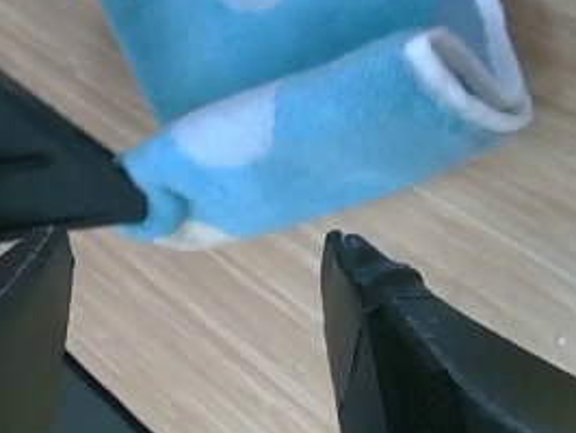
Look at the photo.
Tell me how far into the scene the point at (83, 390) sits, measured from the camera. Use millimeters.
406
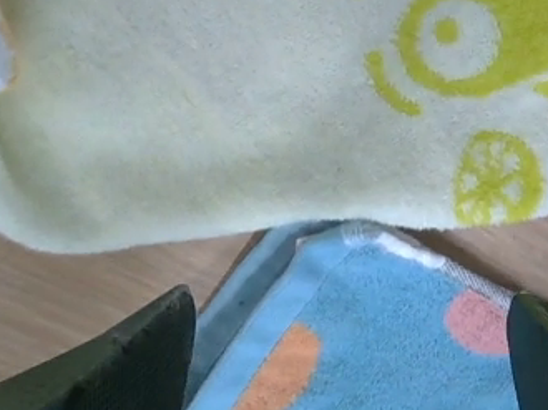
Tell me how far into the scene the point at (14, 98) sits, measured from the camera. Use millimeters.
194
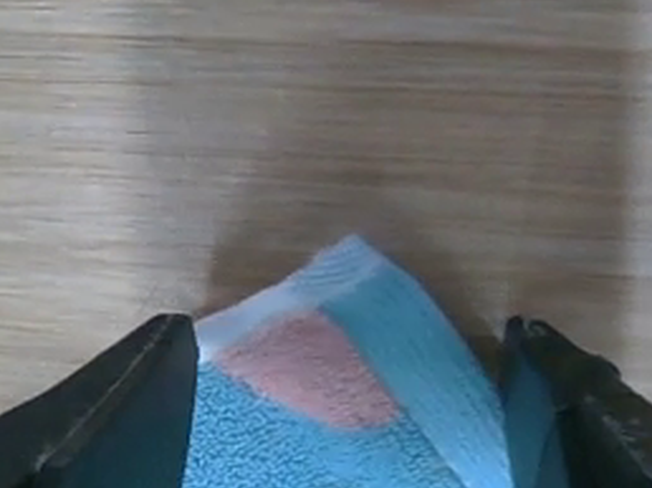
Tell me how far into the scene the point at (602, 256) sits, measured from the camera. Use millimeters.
142
